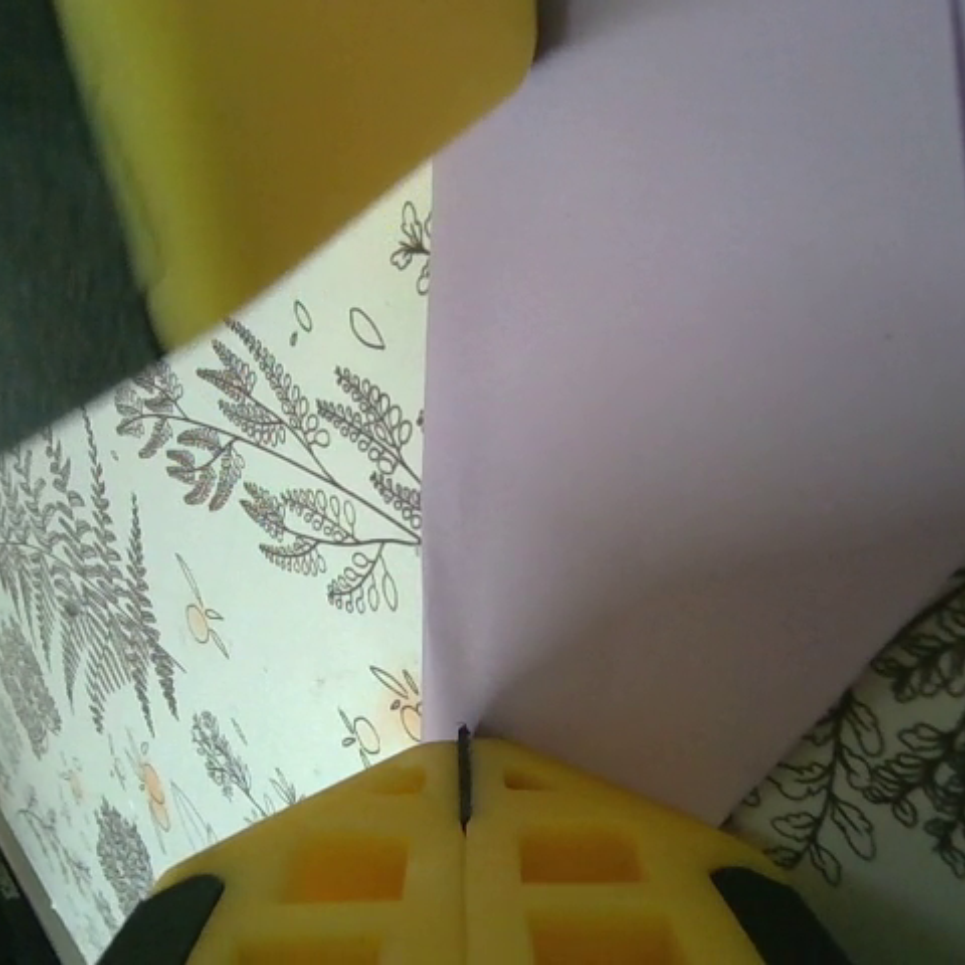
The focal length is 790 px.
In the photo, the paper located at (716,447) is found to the right of the gripper.
